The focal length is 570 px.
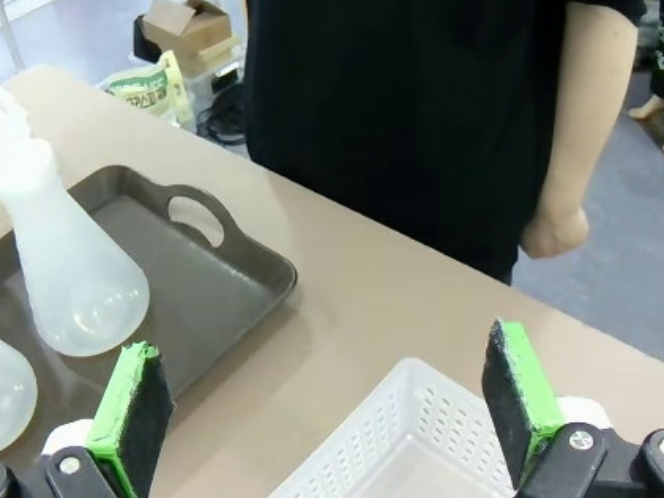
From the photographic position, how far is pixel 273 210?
557 millimetres

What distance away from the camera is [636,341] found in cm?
139.0

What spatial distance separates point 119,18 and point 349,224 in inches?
129.84

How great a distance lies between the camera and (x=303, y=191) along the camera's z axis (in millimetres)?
570

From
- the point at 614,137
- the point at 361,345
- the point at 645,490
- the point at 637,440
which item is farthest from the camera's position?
the point at 614,137

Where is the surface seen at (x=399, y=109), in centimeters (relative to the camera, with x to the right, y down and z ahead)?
(5.8, -11.9, 47.6)

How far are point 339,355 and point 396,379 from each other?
10.6 centimetres

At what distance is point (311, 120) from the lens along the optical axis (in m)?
0.531

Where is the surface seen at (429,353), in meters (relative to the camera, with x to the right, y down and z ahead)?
(0.075, 0.081, 0.432)

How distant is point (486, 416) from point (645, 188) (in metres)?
1.792

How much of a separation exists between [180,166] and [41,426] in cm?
32.8

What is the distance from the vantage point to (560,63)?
46.1 cm

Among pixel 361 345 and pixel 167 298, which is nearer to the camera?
pixel 361 345

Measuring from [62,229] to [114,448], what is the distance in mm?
313

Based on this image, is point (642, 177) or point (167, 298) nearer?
point (167, 298)

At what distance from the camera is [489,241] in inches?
22.07

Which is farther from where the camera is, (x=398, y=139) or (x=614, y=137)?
(x=614, y=137)

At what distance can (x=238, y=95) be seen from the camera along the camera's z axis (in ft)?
7.502

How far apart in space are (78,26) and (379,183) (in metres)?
3.415

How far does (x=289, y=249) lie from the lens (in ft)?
1.701

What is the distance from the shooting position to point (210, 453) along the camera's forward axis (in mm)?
386

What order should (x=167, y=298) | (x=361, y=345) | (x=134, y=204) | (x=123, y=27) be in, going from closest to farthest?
(x=361, y=345) < (x=167, y=298) < (x=134, y=204) < (x=123, y=27)

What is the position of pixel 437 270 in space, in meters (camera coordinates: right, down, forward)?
(0.091, 0.019, 0.487)
